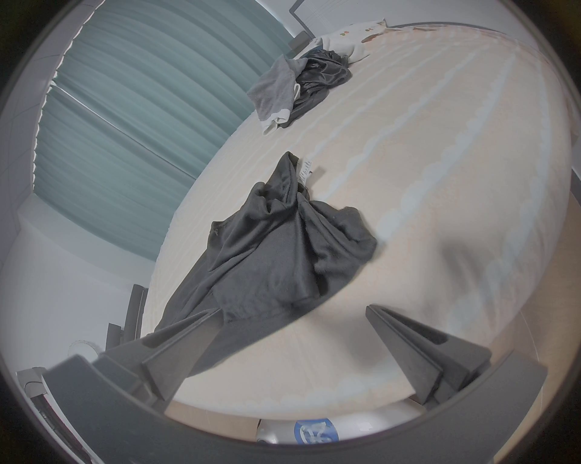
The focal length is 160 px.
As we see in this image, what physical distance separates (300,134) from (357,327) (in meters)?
0.303

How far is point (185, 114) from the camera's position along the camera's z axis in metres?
1.071

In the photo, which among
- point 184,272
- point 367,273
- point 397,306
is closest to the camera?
point 397,306

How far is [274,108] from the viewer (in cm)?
34.7

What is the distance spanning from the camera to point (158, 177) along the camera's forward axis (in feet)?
4.384

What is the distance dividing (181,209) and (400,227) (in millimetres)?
1328

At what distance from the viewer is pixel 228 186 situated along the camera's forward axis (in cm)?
40.4

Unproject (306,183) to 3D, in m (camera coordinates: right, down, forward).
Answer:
(0.020, -0.060, 0.189)

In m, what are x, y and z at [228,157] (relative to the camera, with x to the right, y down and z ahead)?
(-0.278, -0.336, 0.641)

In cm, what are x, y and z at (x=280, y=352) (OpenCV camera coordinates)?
(-0.8, 10.1, 11.2)

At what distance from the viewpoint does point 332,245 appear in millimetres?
113

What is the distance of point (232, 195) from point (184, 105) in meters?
1.517

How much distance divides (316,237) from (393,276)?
6.4 centimetres

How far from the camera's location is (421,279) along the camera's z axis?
75 millimetres

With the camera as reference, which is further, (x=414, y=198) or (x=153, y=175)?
(x=153, y=175)

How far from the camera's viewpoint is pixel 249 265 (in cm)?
17.0

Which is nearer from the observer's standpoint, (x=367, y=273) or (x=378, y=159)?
(x=367, y=273)

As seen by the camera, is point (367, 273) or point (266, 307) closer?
point (367, 273)

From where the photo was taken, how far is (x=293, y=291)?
0.397ft

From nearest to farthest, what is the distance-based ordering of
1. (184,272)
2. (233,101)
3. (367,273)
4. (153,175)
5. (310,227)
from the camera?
1. (367,273)
2. (310,227)
3. (184,272)
4. (233,101)
5. (153,175)

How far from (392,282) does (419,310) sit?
0.024 metres

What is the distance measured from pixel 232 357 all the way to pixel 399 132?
30.4 cm

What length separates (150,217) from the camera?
157.1 centimetres
